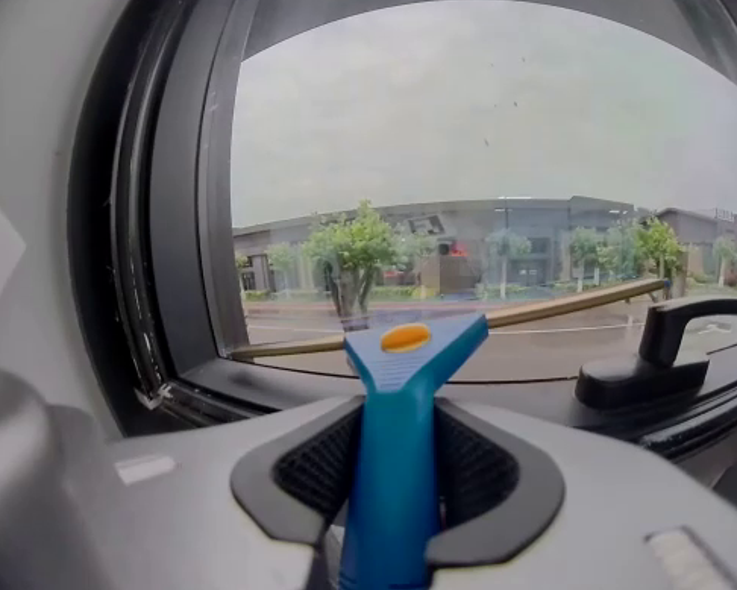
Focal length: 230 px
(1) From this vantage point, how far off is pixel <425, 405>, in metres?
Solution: 0.069 metres
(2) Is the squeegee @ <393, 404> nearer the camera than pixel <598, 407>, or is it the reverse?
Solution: the squeegee @ <393, 404>
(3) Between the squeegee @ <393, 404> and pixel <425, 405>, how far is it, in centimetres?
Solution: 1.1 centimetres
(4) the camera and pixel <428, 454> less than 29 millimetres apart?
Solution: no
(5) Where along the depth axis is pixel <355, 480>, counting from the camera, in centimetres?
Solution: 6.4 centimetres
